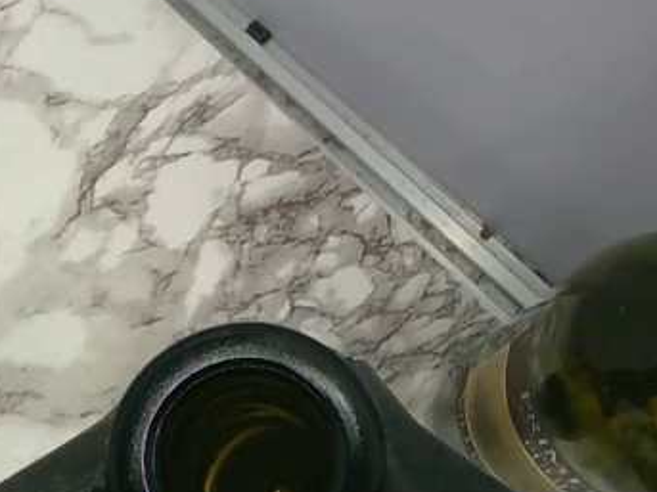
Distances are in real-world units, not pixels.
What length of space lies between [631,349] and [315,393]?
0.10 m

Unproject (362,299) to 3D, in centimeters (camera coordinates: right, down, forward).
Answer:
(1.7, 2.7, 38.1)

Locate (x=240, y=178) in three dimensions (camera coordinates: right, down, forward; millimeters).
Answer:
(-47, -35, 399)

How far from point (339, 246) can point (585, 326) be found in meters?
0.21

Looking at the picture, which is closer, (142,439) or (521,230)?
(142,439)

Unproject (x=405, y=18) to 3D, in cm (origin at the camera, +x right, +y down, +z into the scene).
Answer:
(3.5, -10.5, 35.3)

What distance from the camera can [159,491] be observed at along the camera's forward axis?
0.316ft

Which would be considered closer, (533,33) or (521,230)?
(533,33)

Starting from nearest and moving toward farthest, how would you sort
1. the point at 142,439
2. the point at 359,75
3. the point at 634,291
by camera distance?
1. the point at 142,439
2. the point at 634,291
3. the point at 359,75

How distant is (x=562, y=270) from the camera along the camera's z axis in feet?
1.33

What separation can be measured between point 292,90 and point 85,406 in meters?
0.20

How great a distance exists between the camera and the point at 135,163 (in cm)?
40.0

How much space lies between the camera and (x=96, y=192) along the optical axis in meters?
0.39

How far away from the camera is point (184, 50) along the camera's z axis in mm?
423

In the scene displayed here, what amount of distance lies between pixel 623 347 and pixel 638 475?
0.03 metres

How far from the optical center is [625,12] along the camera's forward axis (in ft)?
0.84

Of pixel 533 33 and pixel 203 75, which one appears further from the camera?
pixel 203 75

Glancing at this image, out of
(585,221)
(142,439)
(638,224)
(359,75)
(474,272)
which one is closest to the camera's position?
(142,439)

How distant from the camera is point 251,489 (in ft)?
0.40

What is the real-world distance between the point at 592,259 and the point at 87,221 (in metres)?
0.27

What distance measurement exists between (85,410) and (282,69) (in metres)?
0.22

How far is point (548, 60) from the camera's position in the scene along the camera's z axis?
0.30 metres

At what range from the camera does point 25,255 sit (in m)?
0.38
